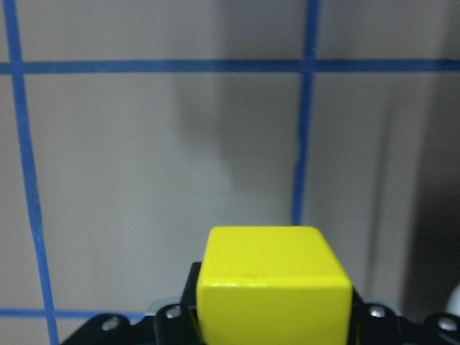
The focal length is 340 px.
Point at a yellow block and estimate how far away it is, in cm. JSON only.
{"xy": [274, 287], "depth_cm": 10.4}
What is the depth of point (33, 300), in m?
0.328
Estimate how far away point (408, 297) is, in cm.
31.3
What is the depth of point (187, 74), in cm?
26.7
